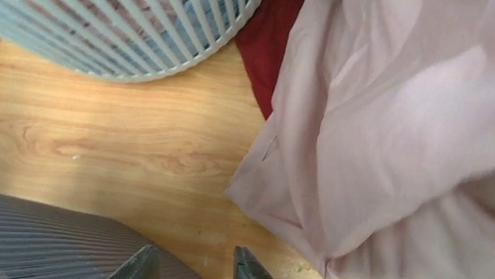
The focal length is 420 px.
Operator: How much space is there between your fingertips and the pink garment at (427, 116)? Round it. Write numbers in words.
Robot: Nine centimetres.
